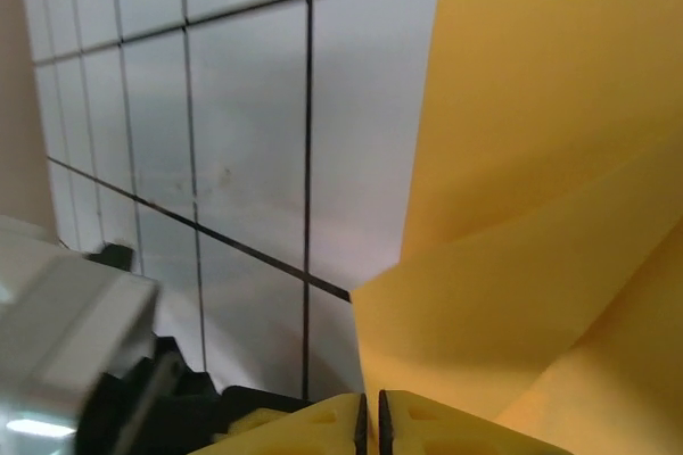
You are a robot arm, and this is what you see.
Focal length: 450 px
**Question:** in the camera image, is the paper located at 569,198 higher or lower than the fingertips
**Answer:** higher

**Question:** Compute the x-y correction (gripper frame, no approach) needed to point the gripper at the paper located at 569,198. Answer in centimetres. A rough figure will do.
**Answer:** right: 4 cm, up: 4 cm

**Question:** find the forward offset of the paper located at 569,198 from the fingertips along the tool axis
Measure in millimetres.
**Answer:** 20 mm

